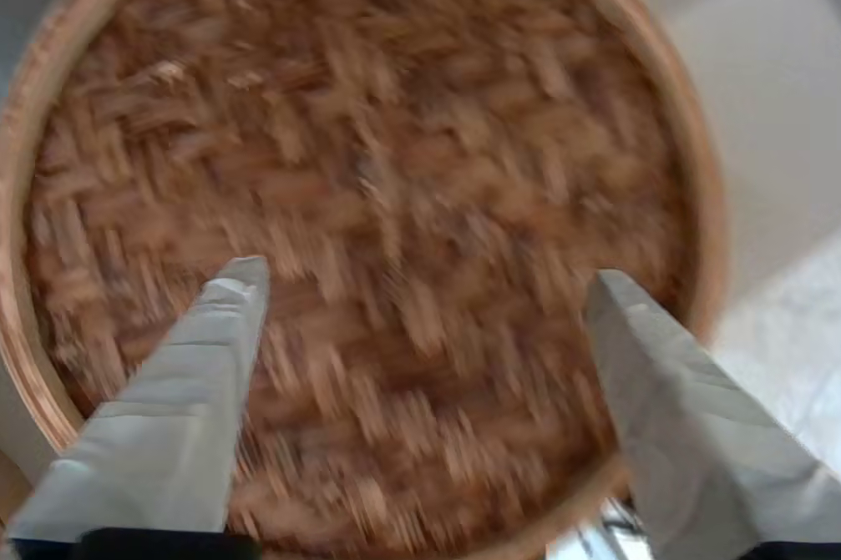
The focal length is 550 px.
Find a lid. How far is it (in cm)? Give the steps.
Position in the image: (382, 140)
Edge pixels: (30, 276), (690, 276)
Span in pixels = 690 − 30 = 660 px
Physical span ≈ 25.5 cm
Depth = focal length × physical span / span in pixels = 550 × 25.5 / 660 = 21.2 cm
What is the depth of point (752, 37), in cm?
33.2
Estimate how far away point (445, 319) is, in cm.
21.4
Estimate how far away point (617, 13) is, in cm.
21.1
